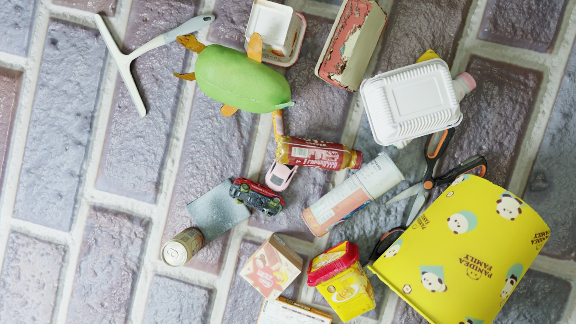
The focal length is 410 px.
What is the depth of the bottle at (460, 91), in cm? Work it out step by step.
Edges: (394, 146), (472, 76)
Real size across the line of sight ~ 21.0 cm
Size in the image = sqrt((472 - 394)**2 + (146 - 76)**2) = 105 px
Depth = focal length * real size / size in the image = 410 * 21.0 / 105 = 82.0 cm
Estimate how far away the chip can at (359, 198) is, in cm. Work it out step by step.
Edges: (306, 225), (394, 164)
Real size across the line of sight ~ 21.9 cm
Size in the image = sqrt((394 - 306)**2 + (225 - 164)**2) = 107 px
Depth = focal length * real size / size in the image = 410 * 21.9 / 107 = 83.9 cm
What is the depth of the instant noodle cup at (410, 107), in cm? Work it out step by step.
Edges: (366, 114), (454, 89)
Real size across the line of sight ~ 17.1 cm
Size in the image = sqrt((454 - 366)**2 + (114 - 89)**2) = 91 px
Depth = focal length * real size / size in the image = 410 * 17.1 / 91 = 77.0 cm
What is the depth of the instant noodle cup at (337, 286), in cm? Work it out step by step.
Edges: (324, 250), (356, 316)
Real size across the line of sight ~ 15.0 cm
Size in the image = sqrt((356 - 324)**2 + (316 - 250)**2) = 73 px
Depth = focal length * real size / size in the image = 410 * 15.0 / 73 = 84.2 cm
